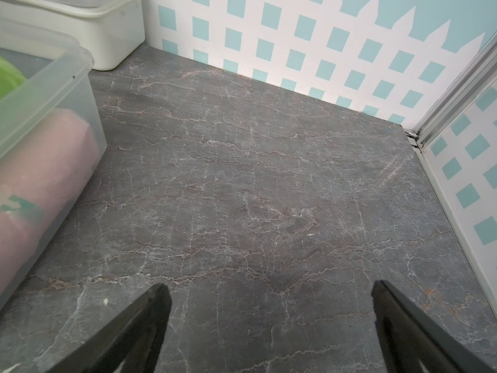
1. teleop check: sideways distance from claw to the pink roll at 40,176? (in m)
left by 0.160 meters
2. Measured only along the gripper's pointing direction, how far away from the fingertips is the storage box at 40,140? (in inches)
3.4 inches
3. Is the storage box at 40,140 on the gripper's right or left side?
left
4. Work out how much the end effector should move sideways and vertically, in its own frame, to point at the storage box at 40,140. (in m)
left by 0.170 meters, up by 0.044 meters
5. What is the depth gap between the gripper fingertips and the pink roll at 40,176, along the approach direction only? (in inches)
2.6 inches
